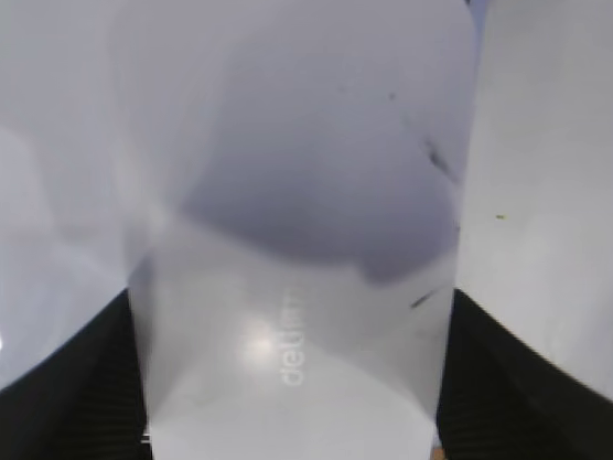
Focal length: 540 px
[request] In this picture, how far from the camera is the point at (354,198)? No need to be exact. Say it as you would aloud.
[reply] Nine centimetres.
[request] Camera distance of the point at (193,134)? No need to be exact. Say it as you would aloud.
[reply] Nine centimetres.
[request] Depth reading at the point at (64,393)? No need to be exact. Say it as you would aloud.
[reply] Eight centimetres.
